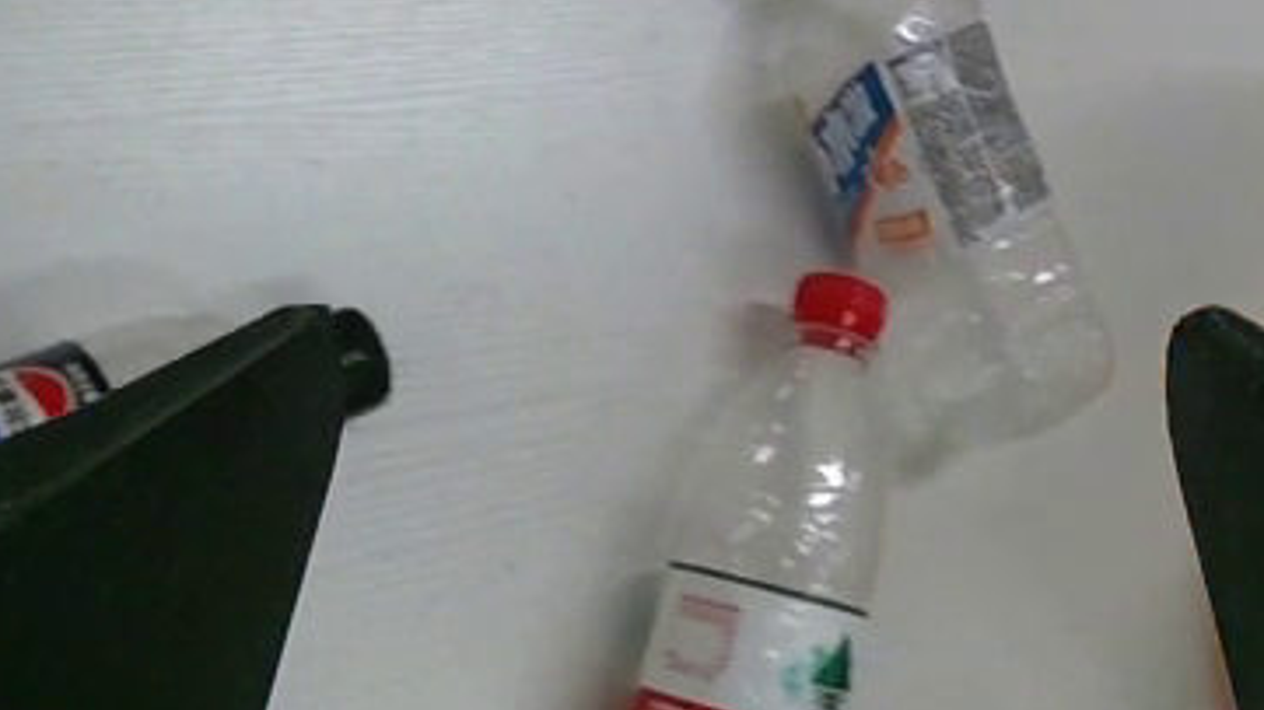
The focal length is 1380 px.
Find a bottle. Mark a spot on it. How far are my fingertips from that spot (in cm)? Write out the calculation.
Where the fingertips would meet: pixel (750, 333), depth: about 14.9 cm
Bottle: pixel (751, 669), depth: about 38.2 cm
Ahead = object depth - fingertip depth = 38.2 - 14.9 = 23.3 cm
Right of the fingertips: about -0.9 cm
Down from the fingertips: about 11.9 cm
Total distance = sqrt(ahead^2 + right^2 + down^2) = sqrt(23.3^2 + (-0.9)^2 + 11.9^2) = 26.2 cm
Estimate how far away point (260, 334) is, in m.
0.135
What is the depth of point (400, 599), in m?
0.391
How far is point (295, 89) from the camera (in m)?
0.394
